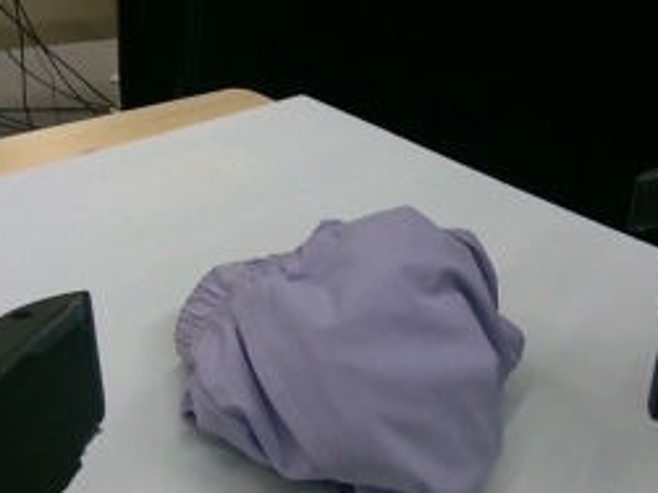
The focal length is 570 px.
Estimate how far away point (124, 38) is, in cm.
144.8
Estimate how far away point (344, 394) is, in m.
0.21
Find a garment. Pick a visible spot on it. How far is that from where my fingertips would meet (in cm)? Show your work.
Where the fingertips would meet: at (379, 305), depth ≈ 11.4 cm
Garment: at (352, 347), depth ≈ 21.4 cm
Ahead = object depth - fingertip depth = 21.4 - 11.4 = 10.0 cm
Right of the fingertips ≈ -0.1 cm
Down from the fingertips ≈ 2.2 cm
Total distance = √(ahead² + right² + down²) = √(10.0² + (-0.1)² + 2.2²) = 10.2 cm
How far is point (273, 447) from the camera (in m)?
0.22
